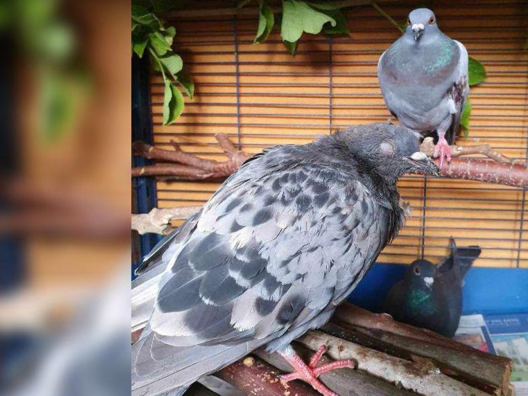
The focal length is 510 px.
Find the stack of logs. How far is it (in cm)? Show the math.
Pixel: (375, 362)
Edge pixels: (193, 387), (511, 362)
Size in the image = √((511 - 193)² + (387 - 362)²) = 319 px
Real size ≈ 32.3 cm
Depth = focal length × real size / size in the image = 510 × 32.3 / 319 = 51.6 cm
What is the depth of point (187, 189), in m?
0.726
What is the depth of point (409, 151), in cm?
55.3
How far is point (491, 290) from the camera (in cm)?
67.8
